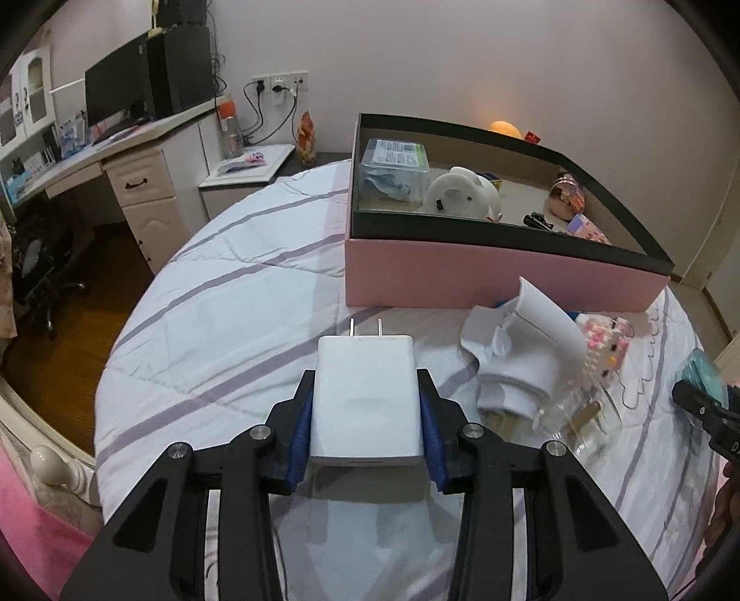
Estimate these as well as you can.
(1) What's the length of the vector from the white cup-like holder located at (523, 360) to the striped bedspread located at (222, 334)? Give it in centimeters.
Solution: 14.7
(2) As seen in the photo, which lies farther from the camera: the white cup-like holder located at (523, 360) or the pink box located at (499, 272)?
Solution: pink box
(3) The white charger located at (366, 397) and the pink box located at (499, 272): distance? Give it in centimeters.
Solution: 10.0
